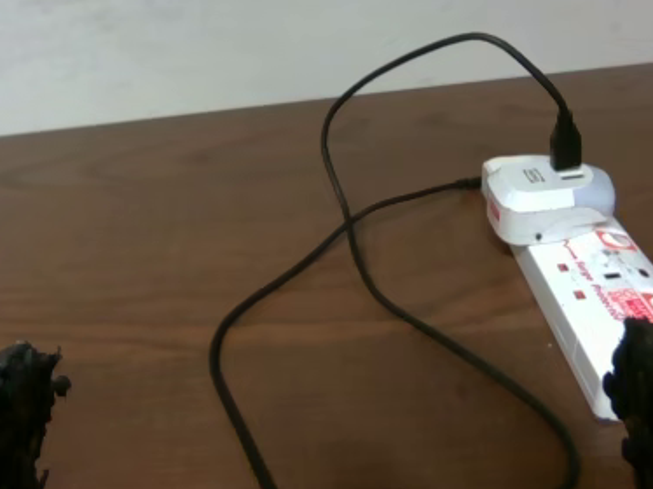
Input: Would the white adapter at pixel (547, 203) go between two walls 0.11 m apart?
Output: Yes.
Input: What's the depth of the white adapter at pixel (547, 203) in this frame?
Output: 0.319 m.
